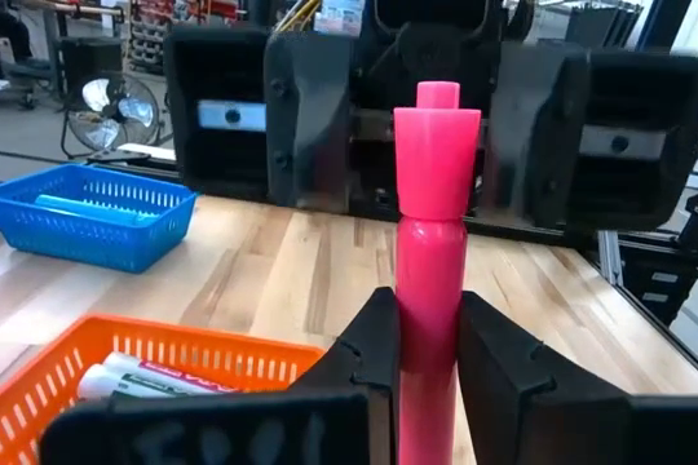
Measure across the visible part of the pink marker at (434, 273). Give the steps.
Real size: about 1.5 cm
Endpoints: (396, 273), (463, 273)
Size in pixels = 463 - 396 = 67 px
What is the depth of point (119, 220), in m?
0.412
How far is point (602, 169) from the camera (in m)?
0.149
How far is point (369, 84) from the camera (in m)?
0.150
